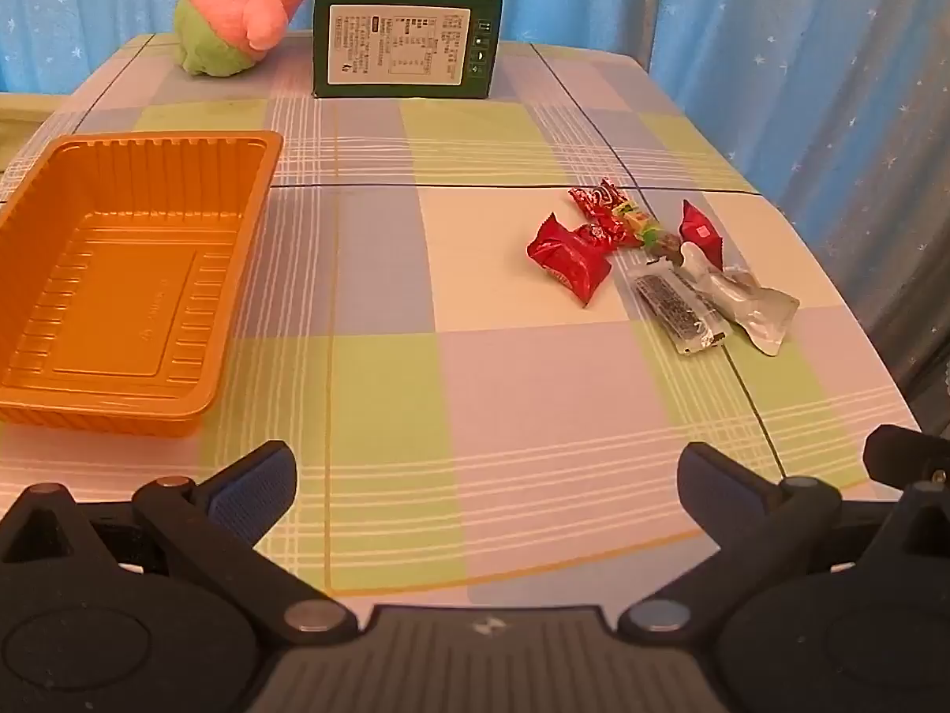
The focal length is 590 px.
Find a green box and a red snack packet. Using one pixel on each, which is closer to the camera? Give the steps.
Green box: pixel (422, 30), depth ≈ 59.0 cm
Red snack packet: pixel (562, 251), depth ≈ 44.0 cm
Depths: 44.0 < 59.0
Closer to the camera: red snack packet
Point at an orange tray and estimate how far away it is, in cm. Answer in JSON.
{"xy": [89, 312], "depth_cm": 35.7}
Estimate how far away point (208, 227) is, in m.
0.44
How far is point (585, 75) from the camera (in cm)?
77.8
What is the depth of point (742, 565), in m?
0.07
